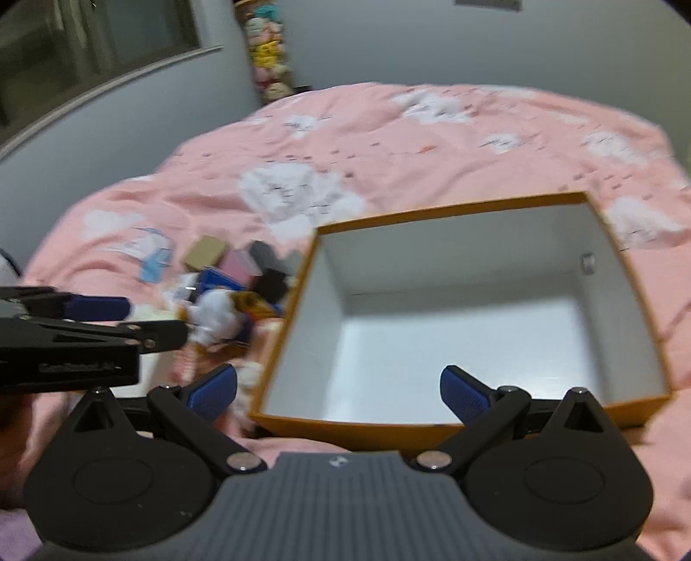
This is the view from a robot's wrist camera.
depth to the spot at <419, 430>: 18.1 centimetres
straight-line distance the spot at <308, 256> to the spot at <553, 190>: 37.5 centimetres
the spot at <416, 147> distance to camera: 61.3 centimetres
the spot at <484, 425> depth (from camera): 6.6 centimetres
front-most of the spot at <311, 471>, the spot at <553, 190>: The spot at <311, 471>
